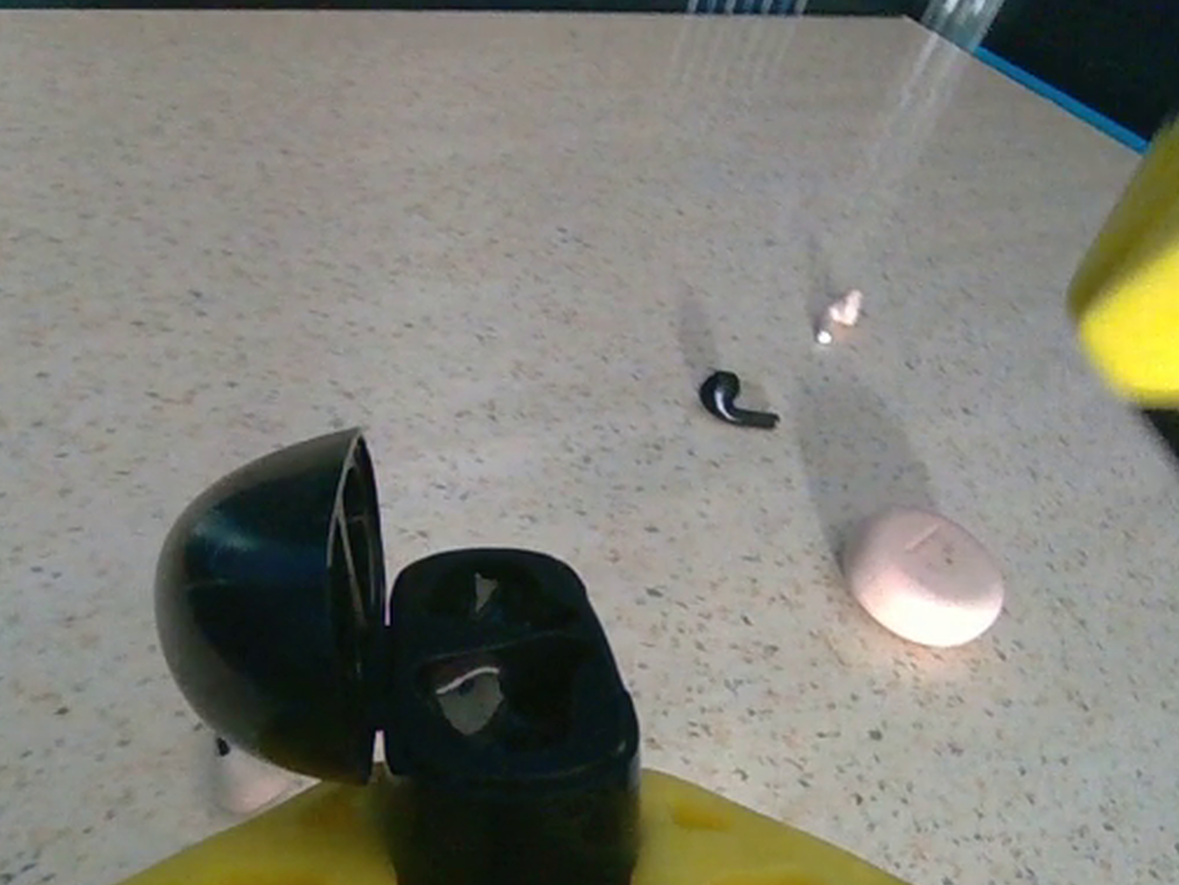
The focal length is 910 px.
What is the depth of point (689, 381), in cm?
35.8
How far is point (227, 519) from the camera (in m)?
0.070
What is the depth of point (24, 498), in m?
0.261
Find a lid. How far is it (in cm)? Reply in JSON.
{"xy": [271, 582], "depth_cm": 6.5}
